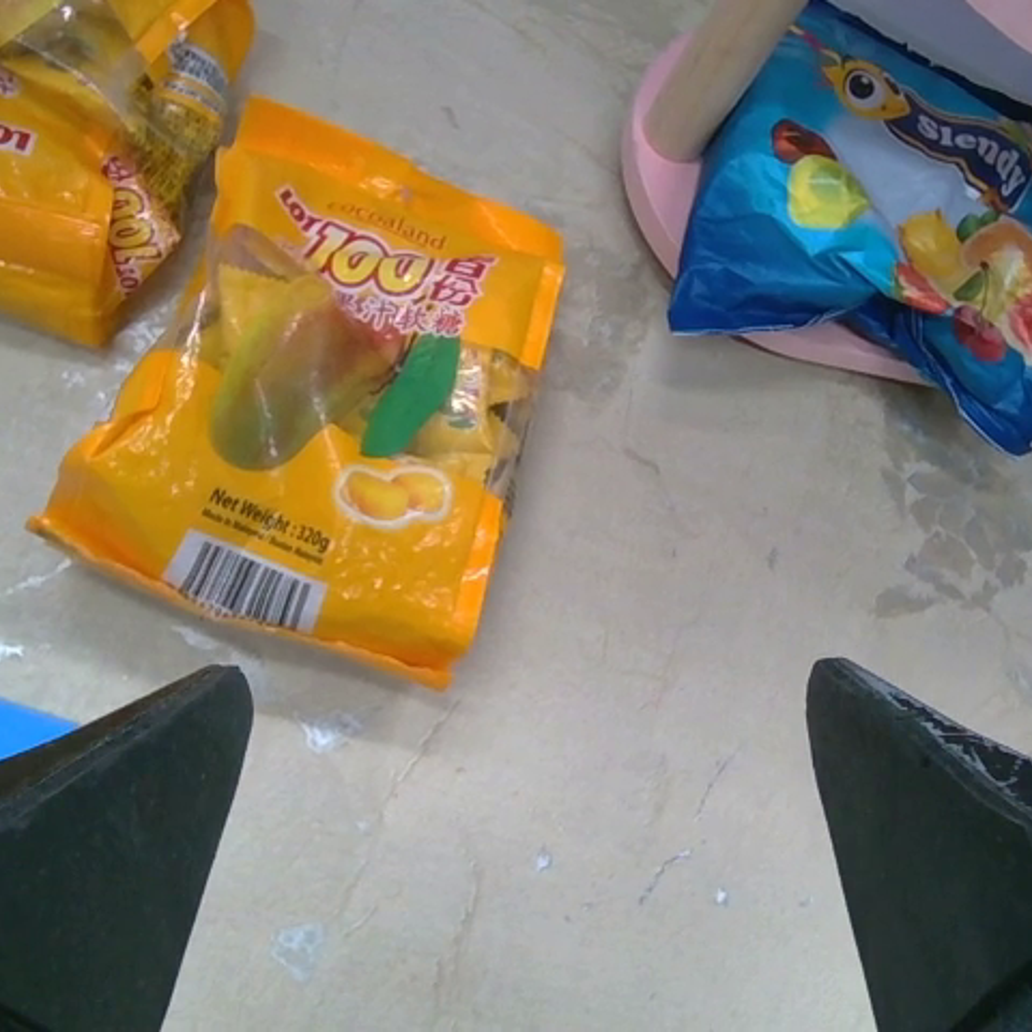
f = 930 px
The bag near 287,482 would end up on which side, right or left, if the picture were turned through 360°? left
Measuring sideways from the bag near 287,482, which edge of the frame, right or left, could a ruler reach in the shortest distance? left
